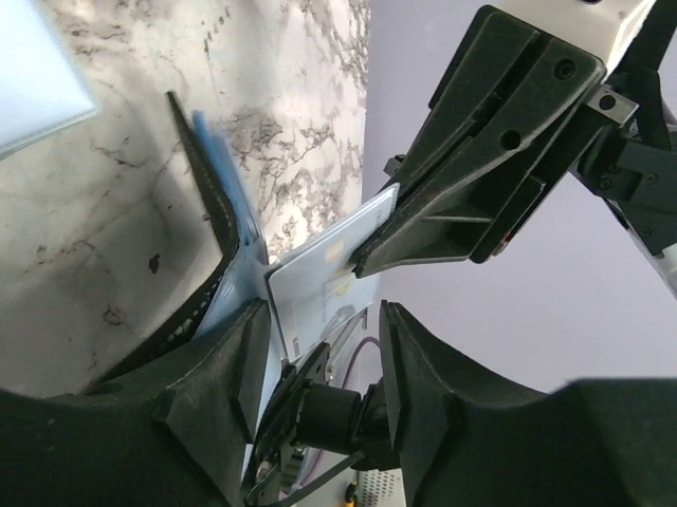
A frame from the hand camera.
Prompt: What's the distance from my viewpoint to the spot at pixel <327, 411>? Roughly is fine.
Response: 40 cm.

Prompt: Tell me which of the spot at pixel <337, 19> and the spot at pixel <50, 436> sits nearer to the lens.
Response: The spot at pixel <50, 436>.

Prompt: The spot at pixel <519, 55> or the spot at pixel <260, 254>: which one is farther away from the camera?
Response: The spot at pixel <519, 55>.

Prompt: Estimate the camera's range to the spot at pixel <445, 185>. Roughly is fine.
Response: 16 cm.

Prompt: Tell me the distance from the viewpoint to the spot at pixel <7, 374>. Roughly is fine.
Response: 14 cm.

